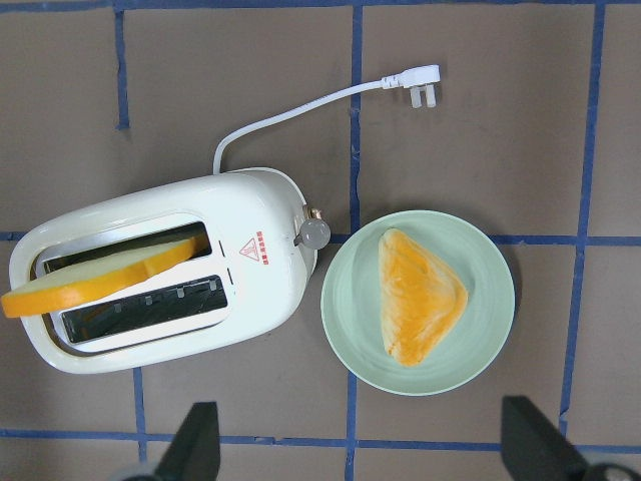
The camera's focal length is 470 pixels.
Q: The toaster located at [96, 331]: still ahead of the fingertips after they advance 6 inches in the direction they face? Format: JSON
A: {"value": true}
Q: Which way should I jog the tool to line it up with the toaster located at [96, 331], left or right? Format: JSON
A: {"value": "left"}
